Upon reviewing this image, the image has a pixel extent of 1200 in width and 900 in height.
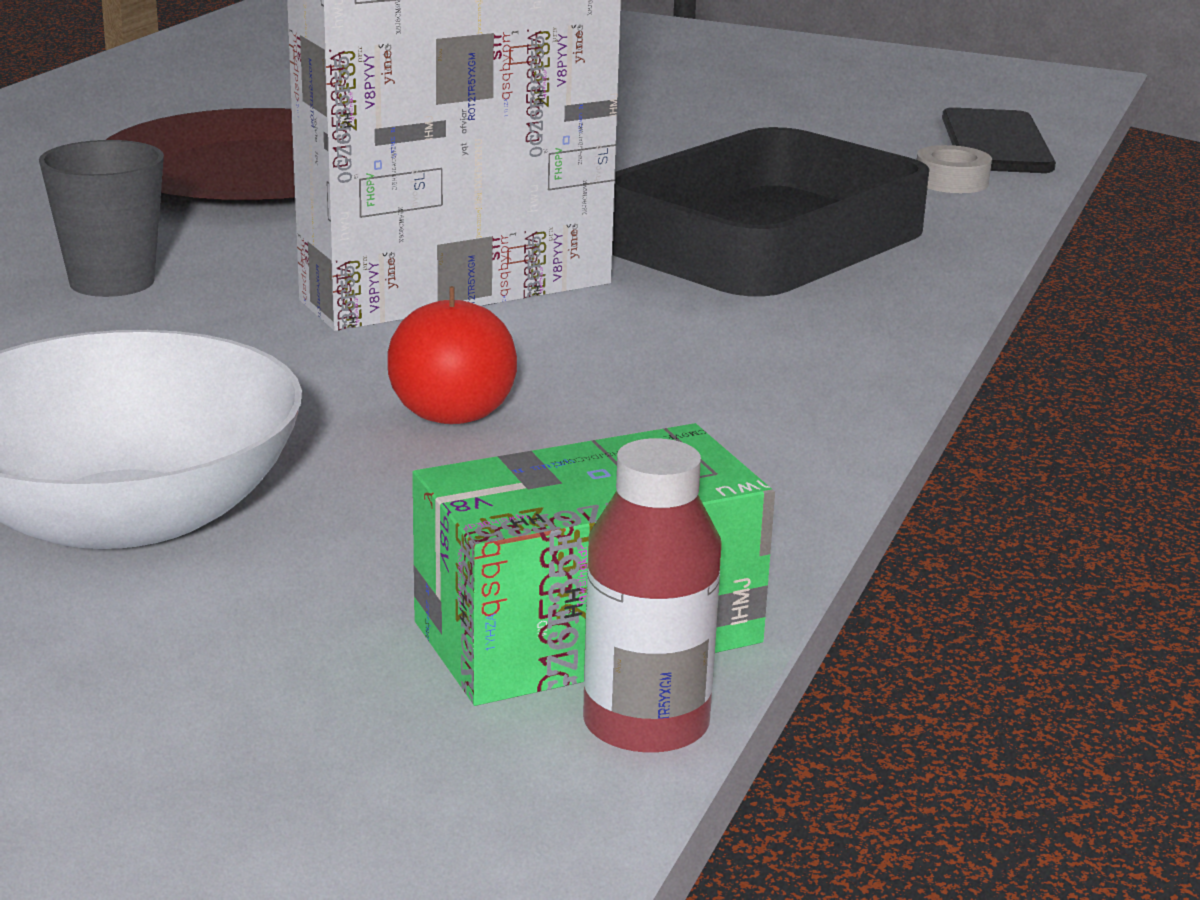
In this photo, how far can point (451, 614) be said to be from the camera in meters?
0.745

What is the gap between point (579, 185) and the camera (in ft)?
3.669

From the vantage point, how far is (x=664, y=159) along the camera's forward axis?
49.09 inches

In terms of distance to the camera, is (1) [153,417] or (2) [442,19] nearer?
(1) [153,417]

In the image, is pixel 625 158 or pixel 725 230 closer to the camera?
pixel 725 230

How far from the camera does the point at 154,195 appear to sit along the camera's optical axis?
43.42 inches

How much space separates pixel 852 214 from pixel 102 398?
19.23 inches

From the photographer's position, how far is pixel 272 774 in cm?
69.4

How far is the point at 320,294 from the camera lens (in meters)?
1.084

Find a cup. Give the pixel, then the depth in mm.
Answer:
[105,213], 1085 mm

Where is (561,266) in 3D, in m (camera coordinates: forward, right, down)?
(1.134, -0.023, -0.109)

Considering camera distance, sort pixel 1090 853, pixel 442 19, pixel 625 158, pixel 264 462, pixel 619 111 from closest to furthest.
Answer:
pixel 264 462 < pixel 442 19 < pixel 625 158 < pixel 619 111 < pixel 1090 853

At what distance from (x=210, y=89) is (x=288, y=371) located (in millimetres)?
706

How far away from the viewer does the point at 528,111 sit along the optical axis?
1.082 metres

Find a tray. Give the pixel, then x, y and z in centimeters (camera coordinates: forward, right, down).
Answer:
(766, 195), at (131.3, 11.4, -17.4)

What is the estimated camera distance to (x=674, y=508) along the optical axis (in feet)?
2.240

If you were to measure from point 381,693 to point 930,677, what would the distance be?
132.4cm

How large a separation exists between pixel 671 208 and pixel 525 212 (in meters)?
0.101

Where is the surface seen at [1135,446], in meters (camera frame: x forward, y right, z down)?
(2.517, 0.703, -0.005)
